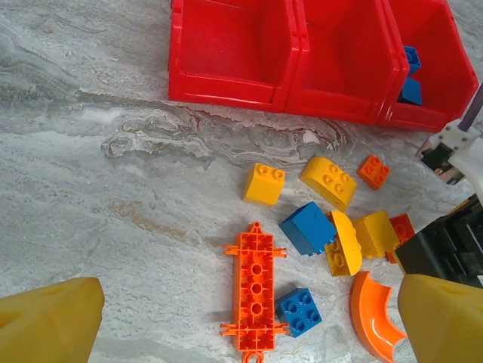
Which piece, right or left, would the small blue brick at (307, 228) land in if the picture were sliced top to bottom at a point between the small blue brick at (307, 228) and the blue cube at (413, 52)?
left

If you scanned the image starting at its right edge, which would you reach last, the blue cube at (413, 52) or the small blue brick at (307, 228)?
the small blue brick

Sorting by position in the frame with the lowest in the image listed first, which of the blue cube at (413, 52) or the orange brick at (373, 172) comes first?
the orange brick

